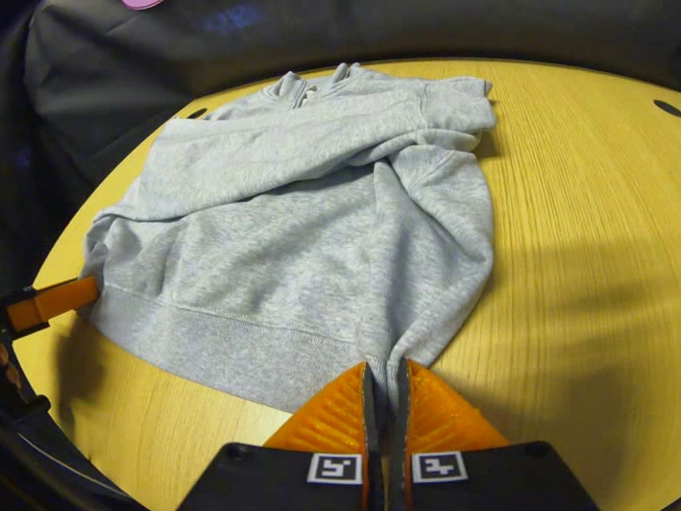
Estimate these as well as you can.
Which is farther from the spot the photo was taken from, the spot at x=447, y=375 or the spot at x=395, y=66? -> the spot at x=395, y=66
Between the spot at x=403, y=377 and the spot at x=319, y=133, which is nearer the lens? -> the spot at x=403, y=377
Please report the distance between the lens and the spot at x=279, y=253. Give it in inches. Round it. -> 8 inches
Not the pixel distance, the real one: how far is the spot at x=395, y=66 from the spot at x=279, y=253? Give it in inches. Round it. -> 17 inches
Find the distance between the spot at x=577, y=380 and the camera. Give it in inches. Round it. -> 4 inches
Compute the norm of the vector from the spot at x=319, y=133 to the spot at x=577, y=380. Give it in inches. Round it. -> 11 inches
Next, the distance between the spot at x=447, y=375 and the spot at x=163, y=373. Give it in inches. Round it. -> 8 inches
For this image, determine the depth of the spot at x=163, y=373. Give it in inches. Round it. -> 7 inches
